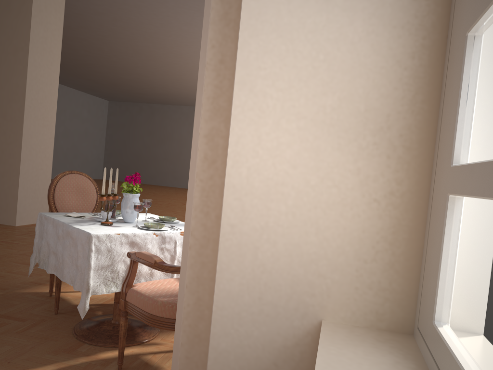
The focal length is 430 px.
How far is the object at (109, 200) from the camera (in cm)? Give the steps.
Edge pixels: (110, 168), (110, 225)
True size ≈ 32.0 cm
Size in pixels = 225 - 168 = 57 px
Distance = focal length * true size / size in pixels = 430 * 32.0 / 57 = 241.4 cm
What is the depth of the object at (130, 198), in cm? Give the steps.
Edge pixels: (131, 175), (131, 222)
True size ≈ 28.4 cm
Size in pixels = 222 - 175 = 47 px
Distance = focal length * true size / size in pixels = 430 * 28.4 / 47 = 259.8 cm
